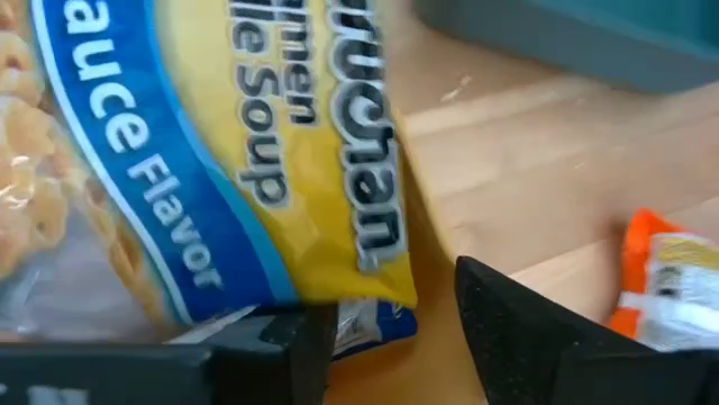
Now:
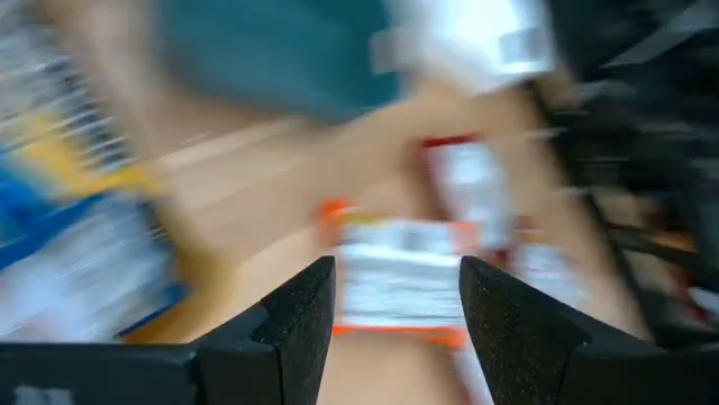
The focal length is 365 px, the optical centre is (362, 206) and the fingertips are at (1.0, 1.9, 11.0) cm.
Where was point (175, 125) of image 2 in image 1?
[431, 74]
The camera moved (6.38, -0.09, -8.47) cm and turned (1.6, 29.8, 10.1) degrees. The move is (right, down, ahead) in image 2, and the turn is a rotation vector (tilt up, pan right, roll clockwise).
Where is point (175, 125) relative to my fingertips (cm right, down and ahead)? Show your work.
Same point in image 1: (431, 74)
Lens distortion: small
Corrected for the turn = (431, 74) rotated by (-1.6, -29.8, -10.1) degrees = (212, 86)
Disparity in y = 86 - 125 = -39 px
Pixels from centre = 86 - 206 = -120 px
Depth = (focal length × move down - pixels from centre × move ahead) / disparity = (365 × (-0.09) - (-120) × (-8.47)) / (-39) = (-32.85 - 1016.4) / (-39) = -1049.25 / (-39) = 26.9 cm
Right of the camera = (x - centre x) × depth / focal length = (175 - 362) × 26.9 / 365 = -13.8 cm
Down from the camera = (y - centre y) × depth / focal length = (125 - 206) × 26.9 / 365 = -6.0 cm
From the fingertips = (right, down, depth) - fingertips = (-13.8, -6.0, 26.9) - (1.0, 1.9, 11.0) = (-14.8, -7.9, 15.9) cm
Would closing now pinch that exact spot? no
